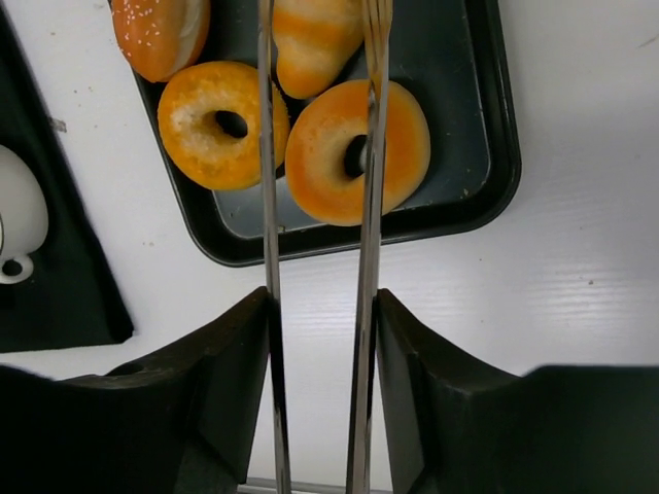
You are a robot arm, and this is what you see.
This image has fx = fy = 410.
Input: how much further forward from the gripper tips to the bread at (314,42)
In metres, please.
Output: 0.157 m
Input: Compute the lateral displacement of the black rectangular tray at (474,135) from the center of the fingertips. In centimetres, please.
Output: right 8.8 cm
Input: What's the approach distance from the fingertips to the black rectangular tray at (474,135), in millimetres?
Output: 129 mm
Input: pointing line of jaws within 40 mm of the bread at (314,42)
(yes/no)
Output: yes
